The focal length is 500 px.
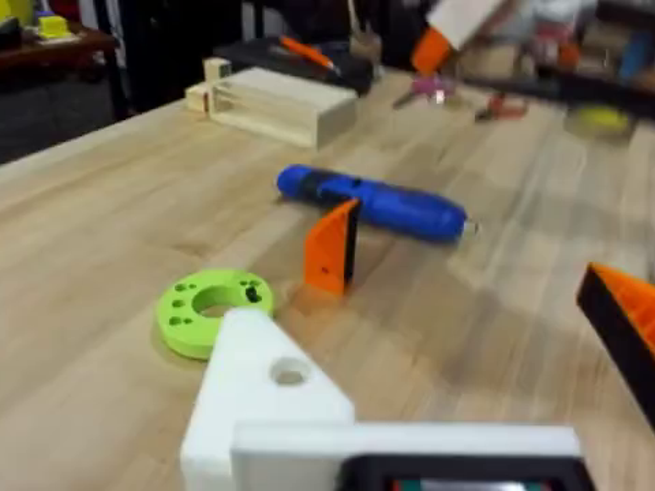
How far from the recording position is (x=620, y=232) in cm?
53.9

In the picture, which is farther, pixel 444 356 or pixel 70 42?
pixel 70 42

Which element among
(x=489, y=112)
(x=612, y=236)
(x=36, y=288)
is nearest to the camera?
(x=36, y=288)

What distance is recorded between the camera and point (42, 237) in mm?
481

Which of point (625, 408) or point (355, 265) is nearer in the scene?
point (625, 408)

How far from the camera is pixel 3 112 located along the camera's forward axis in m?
2.91

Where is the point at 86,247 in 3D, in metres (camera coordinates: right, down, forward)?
(-0.223, 0.002, 0.472)

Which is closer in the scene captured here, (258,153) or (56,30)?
(258,153)

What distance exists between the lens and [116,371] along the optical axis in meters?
0.35

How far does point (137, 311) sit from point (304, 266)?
13.9 cm

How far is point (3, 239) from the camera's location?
0.48m

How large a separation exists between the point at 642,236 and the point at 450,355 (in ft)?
1.02

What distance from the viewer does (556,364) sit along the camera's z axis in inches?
14.65

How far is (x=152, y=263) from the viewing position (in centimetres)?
45.5

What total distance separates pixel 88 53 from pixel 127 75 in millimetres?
1415

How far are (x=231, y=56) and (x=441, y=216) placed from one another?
517mm

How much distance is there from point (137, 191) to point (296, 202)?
0.18m

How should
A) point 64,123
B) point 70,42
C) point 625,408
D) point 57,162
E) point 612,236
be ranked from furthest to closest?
point 64,123
point 70,42
point 57,162
point 612,236
point 625,408

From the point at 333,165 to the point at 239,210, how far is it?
0.16m

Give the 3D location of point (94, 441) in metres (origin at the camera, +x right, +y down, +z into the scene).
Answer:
(-0.142, 0.120, 0.310)

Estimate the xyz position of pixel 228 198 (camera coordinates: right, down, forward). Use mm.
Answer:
(-109, -52, 559)

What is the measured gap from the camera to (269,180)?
59.8cm

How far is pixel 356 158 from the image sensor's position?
662 mm
